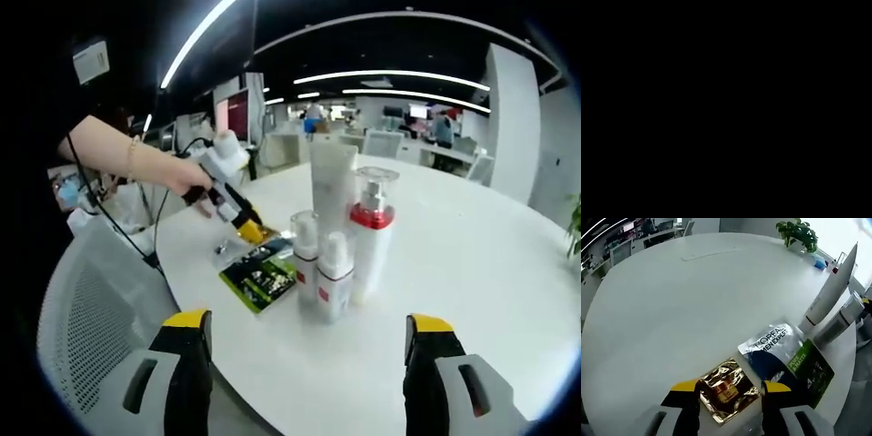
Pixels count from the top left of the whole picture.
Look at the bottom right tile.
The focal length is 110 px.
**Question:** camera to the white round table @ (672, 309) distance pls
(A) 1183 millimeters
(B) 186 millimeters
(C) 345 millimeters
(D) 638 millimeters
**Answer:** (B)

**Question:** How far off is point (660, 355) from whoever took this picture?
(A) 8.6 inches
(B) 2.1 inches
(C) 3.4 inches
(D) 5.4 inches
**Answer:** (D)

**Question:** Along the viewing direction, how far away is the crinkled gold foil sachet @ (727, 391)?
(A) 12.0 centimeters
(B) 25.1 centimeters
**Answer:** (A)

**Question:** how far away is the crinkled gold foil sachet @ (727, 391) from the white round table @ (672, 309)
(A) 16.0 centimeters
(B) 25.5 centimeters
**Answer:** (A)

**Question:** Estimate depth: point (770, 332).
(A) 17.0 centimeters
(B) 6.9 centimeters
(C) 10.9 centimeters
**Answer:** (A)

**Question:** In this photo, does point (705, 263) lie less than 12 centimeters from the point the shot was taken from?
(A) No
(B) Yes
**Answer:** (A)

